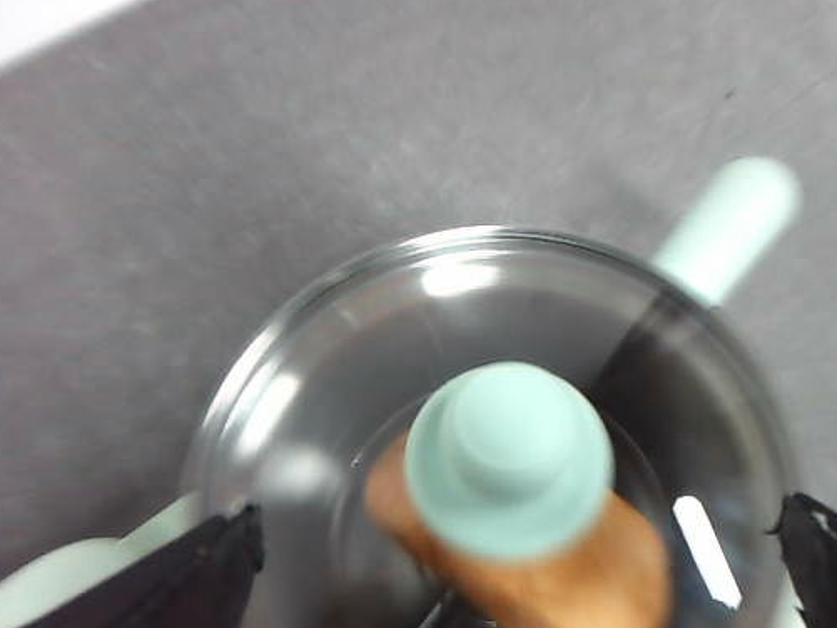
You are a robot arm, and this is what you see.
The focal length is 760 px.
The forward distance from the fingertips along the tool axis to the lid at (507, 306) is 12.5 cm.
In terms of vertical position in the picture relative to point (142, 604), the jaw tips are further up.
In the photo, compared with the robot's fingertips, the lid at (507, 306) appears higher.
